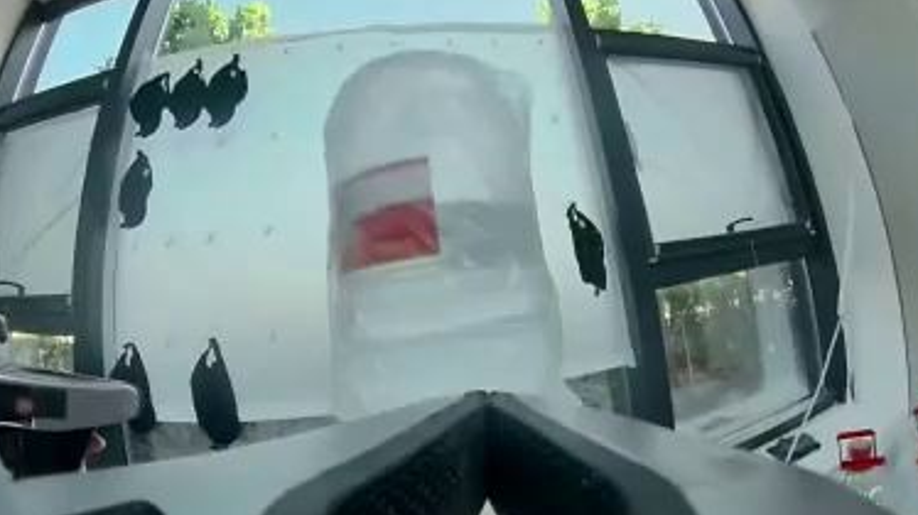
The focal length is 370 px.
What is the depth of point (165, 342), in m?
0.881
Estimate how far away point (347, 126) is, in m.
0.408
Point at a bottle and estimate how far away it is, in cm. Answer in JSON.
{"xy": [428, 248], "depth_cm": 33.8}
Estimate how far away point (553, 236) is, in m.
1.120
